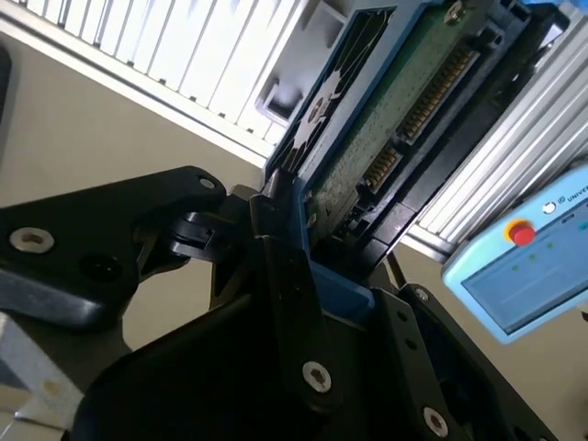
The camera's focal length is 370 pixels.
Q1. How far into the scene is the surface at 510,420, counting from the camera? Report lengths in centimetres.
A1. 8.4cm

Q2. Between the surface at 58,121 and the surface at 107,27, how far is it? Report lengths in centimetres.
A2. 17.4cm

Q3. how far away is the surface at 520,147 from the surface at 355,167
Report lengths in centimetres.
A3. 46.4cm

